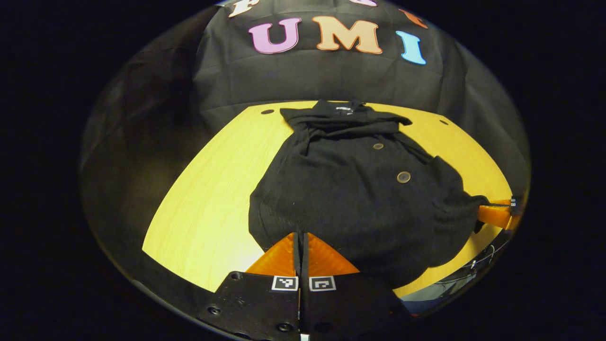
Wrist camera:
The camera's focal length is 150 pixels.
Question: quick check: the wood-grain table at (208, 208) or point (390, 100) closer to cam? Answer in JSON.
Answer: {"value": "wood-grain table at (208, 208)"}

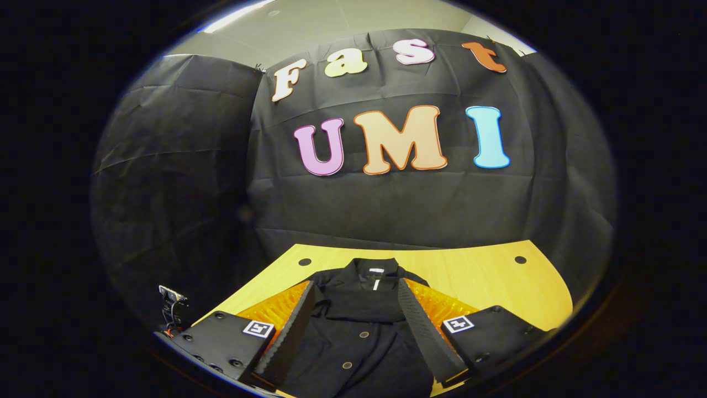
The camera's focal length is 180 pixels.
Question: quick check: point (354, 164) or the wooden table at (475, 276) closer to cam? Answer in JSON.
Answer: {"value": "wooden table at (475, 276)"}

